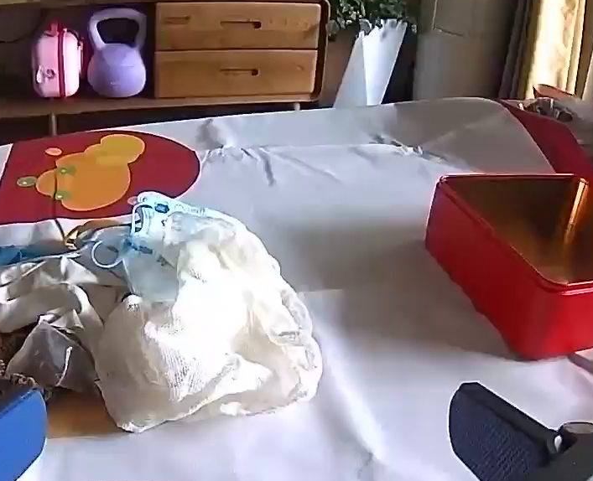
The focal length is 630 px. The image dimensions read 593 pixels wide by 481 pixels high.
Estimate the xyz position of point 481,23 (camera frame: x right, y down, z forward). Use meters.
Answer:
(0.604, -0.695, 1.878)

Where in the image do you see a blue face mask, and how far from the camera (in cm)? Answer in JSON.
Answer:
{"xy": [147, 235], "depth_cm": 42.9}

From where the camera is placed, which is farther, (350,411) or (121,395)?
(350,411)

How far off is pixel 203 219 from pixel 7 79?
5.524 ft

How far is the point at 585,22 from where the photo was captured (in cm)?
174.2

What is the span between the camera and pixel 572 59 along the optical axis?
1.778 m

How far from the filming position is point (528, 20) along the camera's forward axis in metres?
1.754

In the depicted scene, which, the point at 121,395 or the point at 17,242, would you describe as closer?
the point at 121,395

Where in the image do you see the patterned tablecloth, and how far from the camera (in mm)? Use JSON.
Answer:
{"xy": [380, 227], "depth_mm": 584}

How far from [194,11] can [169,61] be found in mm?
164

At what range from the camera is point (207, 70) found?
1787mm

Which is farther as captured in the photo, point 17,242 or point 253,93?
point 253,93

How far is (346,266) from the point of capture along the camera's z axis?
520mm

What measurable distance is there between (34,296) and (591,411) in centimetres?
38.7

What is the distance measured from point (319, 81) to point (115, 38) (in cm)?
63.9

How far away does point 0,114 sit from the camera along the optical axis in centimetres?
166.5

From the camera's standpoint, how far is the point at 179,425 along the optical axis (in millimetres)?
354

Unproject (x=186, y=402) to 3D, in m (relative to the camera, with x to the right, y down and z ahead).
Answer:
(-0.059, 0.089, 0.333)

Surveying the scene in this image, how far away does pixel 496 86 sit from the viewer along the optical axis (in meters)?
1.993
